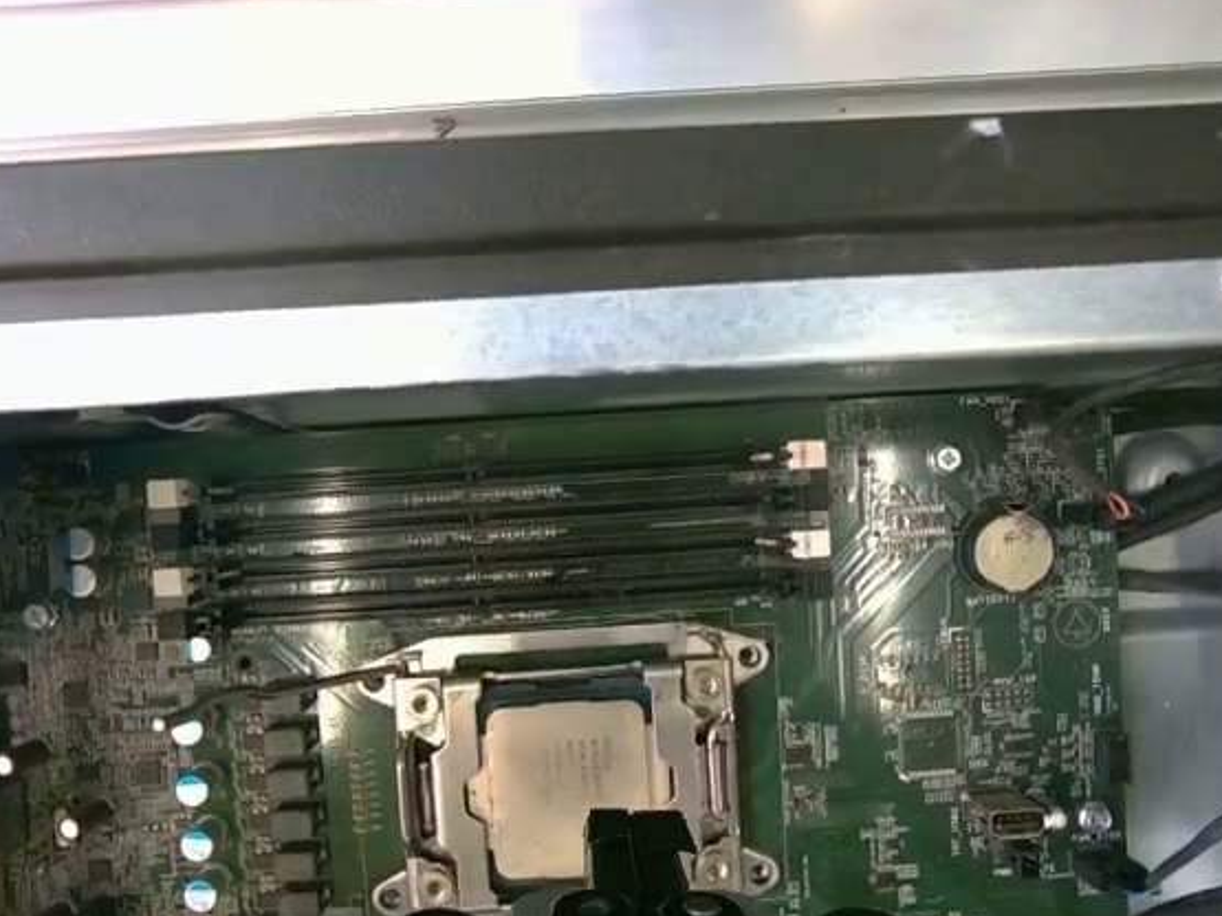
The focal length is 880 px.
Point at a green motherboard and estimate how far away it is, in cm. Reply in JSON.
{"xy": [881, 569], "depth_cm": 22.3}
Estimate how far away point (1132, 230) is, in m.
0.069
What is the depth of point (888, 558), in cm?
22.2
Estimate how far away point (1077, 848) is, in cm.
22.6
